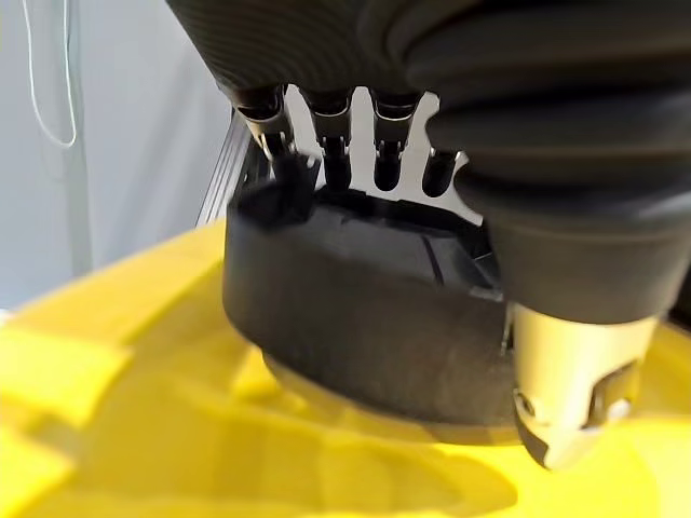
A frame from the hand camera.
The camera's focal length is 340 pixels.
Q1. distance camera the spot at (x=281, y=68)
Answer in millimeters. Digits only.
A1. 84

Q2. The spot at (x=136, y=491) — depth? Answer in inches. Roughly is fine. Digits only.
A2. 5

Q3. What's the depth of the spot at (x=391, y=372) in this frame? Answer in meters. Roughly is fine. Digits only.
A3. 0.12

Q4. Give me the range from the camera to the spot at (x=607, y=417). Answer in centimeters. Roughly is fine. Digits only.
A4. 8

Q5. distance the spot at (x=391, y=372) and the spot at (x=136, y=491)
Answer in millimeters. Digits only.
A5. 96

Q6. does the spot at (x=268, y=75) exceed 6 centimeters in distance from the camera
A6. Yep.

